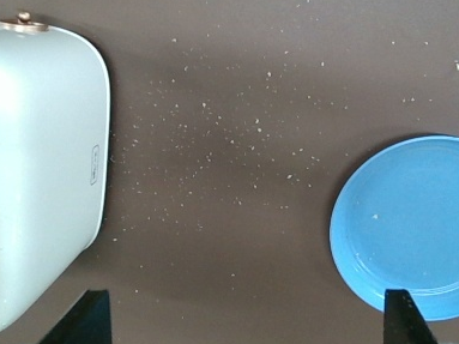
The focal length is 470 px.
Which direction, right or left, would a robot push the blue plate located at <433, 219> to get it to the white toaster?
Left
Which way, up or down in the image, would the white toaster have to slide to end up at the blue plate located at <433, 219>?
Down
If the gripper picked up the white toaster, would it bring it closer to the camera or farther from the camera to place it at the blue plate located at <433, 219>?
Farther
